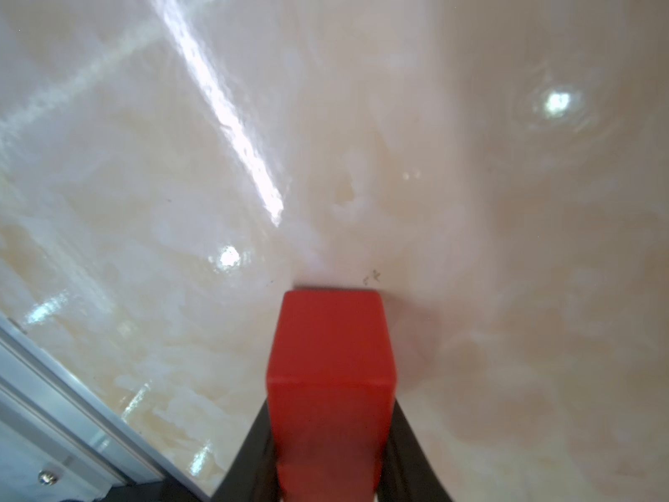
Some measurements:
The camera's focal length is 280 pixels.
Q1. How far is the spot at <399, 197> to the spot at <469, 66> (m)? Return JSON.
A1. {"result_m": 0.030}

Q2. Between the spot at <335, 479> and the spot at <287, 315>, what's the distance (m)? Return JSON.
A2. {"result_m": 0.043}

Q3. Can you tell if the spot at <335, 479> is more than 0.048 meters away from the camera? Return JSON.
A3. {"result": true}

Q4. How far is the spot at <535, 78> located from the spot at <24, 183> (m)? Return JSON.
A4. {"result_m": 0.137}

Q5. How far away from the viewer does the spot at <24, 183> sit (m)? Return JSON.
A5. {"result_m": 0.079}

Q6. depth of the spot at <399, 197>
(Unit: m) Return JSON.
A6. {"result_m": 0.074}

